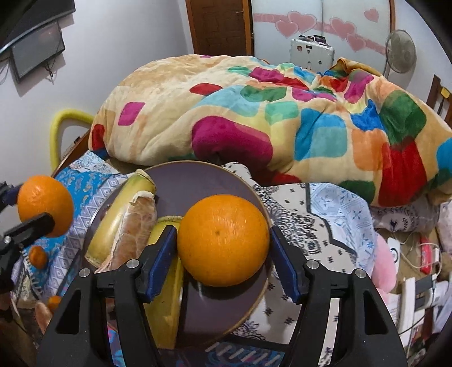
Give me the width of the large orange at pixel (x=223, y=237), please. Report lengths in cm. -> 5.7
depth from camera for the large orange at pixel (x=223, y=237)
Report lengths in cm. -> 9.3
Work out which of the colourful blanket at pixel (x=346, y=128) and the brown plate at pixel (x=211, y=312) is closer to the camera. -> brown plate
